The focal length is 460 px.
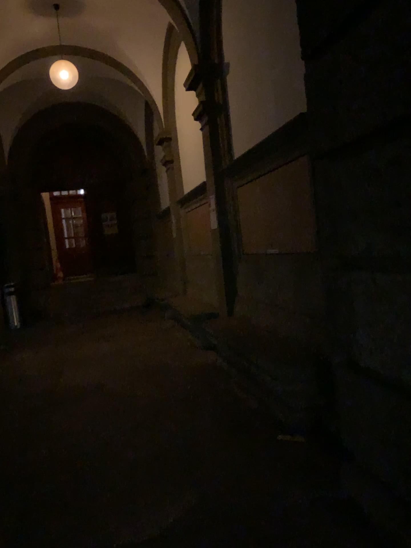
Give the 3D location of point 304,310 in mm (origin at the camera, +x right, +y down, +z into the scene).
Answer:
(809, 345, 3727)

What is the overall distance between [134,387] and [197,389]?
69 cm

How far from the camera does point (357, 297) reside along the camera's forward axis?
6.98 feet

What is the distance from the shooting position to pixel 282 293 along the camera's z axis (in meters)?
4.22

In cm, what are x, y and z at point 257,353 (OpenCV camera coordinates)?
(48, 78, 417)

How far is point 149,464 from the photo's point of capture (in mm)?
3004

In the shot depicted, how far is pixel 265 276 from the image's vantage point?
455 cm

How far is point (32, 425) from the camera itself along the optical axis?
3.91m

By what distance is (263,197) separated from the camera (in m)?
4.46

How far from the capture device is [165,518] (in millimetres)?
2398

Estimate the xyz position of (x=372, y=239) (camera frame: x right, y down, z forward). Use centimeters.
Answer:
(72, -12, 196)

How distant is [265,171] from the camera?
435 centimetres

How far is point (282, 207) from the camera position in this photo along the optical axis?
408cm

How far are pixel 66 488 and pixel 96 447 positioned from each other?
1.80ft
